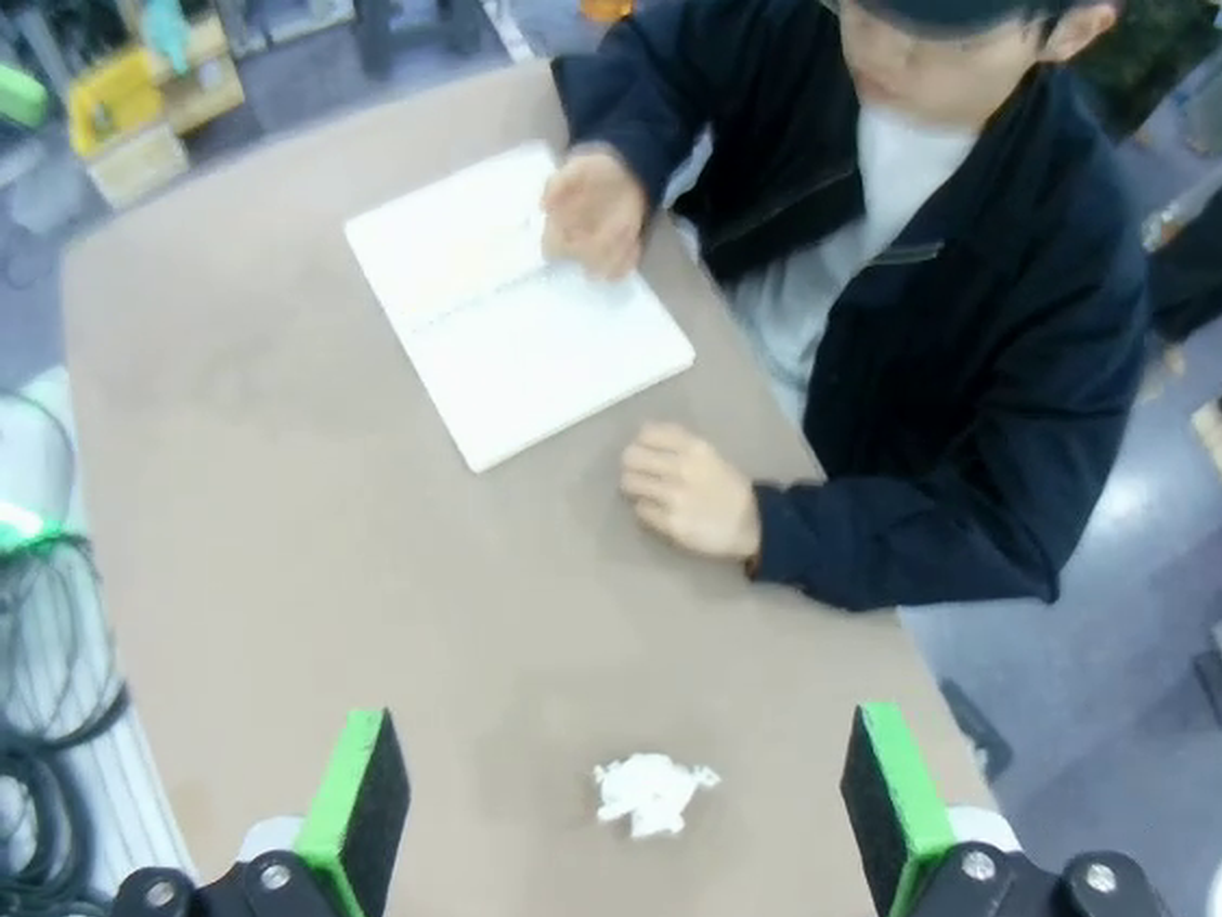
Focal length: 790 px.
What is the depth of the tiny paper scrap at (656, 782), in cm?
58.7
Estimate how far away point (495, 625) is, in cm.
57.2
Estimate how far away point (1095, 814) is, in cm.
153.5
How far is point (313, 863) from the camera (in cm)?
9.3
